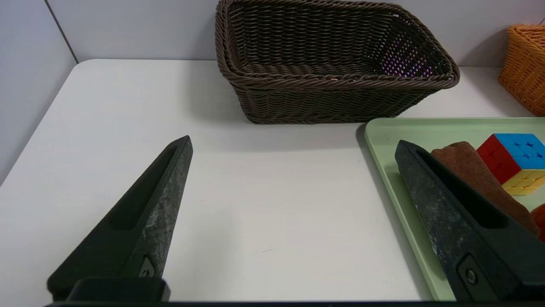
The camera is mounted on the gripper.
Query: farther from camera: the point at <64, 58> or the point at <382, 84>?
Result: point at <64, 58>
Query: Does the camera see the point at <72, 125> from a shorter distance than the point at <97, 178>?
Result: No
Query: Going by depth from the camera, is the point at <112, 156> the nearer one relative to the point at <318, 68>?
Result: Yes
Query: Is the point at <319, 237> more than 0.5 meters from where the picture was taken?
Result: No
